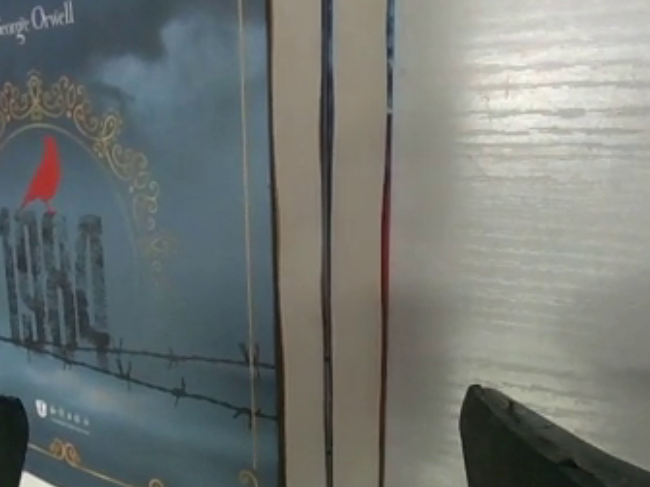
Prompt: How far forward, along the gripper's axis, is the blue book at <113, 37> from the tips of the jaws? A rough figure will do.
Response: 7 centimeters.

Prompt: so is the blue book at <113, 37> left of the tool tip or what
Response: yep

